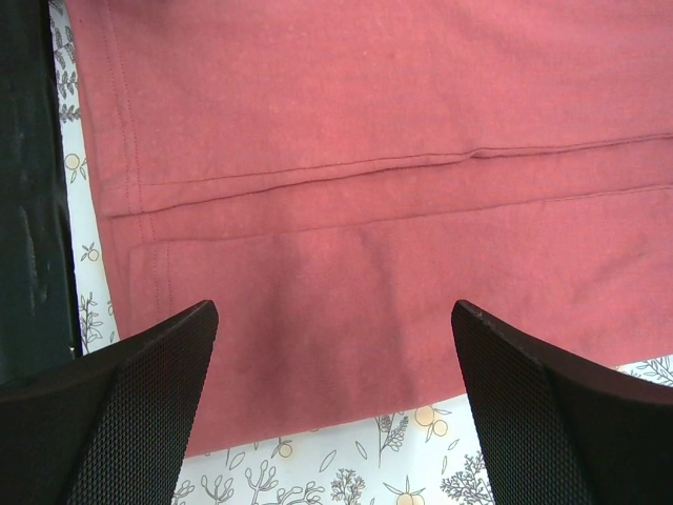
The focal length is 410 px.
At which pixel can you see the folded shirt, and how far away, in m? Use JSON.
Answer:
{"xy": [368, 211], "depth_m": 0.225}

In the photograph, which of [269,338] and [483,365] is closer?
[483,365]

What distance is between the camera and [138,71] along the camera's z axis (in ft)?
0.720

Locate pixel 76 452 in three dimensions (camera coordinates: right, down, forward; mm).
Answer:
(-45, 34, 71)

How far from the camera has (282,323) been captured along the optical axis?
21.5 centimetres

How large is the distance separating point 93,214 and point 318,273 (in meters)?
0.125

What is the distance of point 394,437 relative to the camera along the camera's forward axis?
220 millimetres

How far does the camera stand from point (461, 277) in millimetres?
221

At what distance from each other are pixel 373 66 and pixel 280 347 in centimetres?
16.1

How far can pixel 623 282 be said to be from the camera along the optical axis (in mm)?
229

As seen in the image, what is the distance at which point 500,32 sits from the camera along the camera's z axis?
0.234 metres

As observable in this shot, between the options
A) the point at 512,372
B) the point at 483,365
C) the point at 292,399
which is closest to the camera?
the point at 512,372

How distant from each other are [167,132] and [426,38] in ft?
0.501

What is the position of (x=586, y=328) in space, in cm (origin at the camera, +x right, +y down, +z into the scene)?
(13.8, 4.0, 22.7)

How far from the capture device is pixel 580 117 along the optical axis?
9.20 inches

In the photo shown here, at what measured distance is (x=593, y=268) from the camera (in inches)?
8.98

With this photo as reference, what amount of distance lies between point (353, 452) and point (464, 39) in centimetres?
23.7

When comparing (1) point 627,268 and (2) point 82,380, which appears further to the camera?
(1) point 627,268
